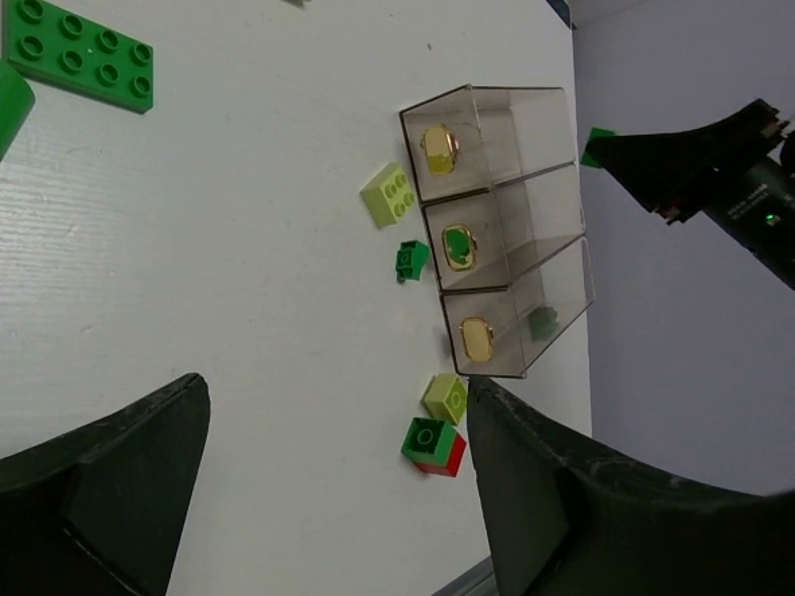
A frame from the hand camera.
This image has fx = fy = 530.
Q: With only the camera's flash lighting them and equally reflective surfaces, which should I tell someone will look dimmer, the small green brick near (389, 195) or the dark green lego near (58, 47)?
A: The small green brick.
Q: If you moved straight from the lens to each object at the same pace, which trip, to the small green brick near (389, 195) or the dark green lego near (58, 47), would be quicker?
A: The dark green lego.
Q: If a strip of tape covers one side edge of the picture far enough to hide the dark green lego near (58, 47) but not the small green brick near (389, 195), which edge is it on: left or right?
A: Left.
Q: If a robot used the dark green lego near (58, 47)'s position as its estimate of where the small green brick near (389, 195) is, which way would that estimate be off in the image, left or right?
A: Left.
